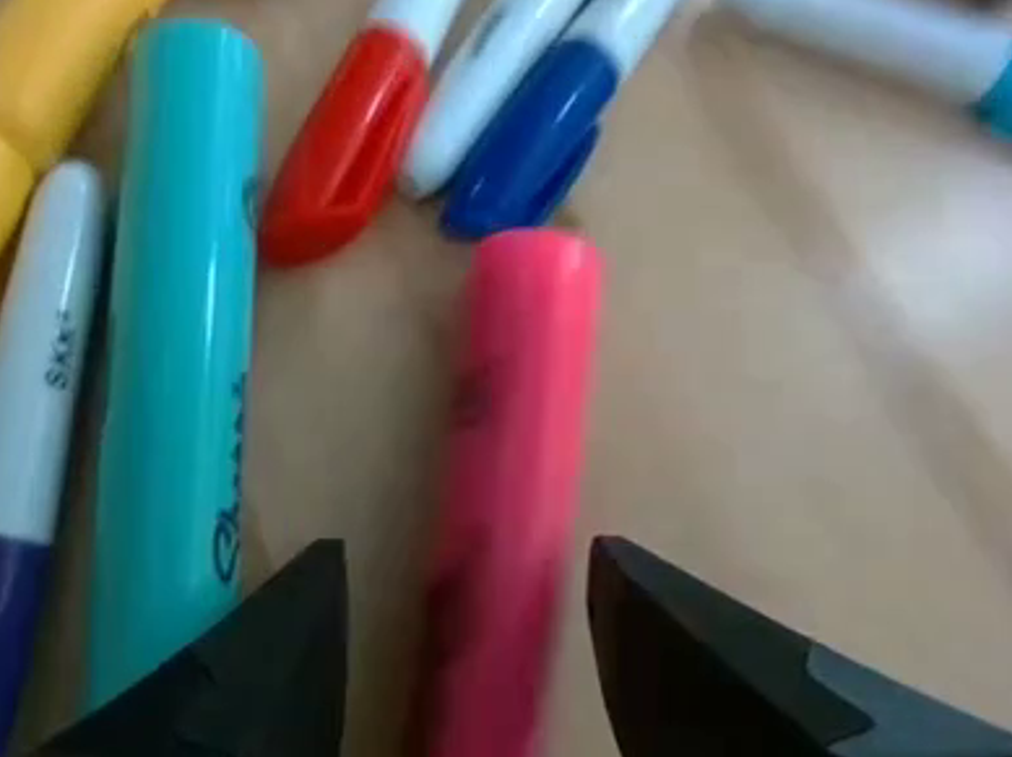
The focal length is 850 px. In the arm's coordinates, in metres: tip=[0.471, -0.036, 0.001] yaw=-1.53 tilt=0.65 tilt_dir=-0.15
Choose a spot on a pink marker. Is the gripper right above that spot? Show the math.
Pink marker: pixel (492, 508)
Spot straight below the gripper: (484, 587)
Gap right in the image ≈ -0.001 m
Gap up in the image ≈ 0.009 m
Image right, in the arm's axes = (cos(yaw), sin(yaw)) = (cos(-1.53), sin(-1.53)) = (0.041, -0.999)
Image up, in the arm's axes = (-sin(yaw), cos(yaw)) = (0.999, 0.041)
Move = gap right * image right + gap up * image up = -0.001 * (0.041, -0.999) + 0.009 * (0.999, 0.041) = (0.009, 0.001) m
Target = tip + move = (0.471, -0.036) + (0.009, 0.001) = (0.480, -0.035) m
Distance to move = sqrt(0.009^2 + 0.001^2) = 0.009 m
Lined up (within 0.02 m)? 0.009 < 0.02, so yes
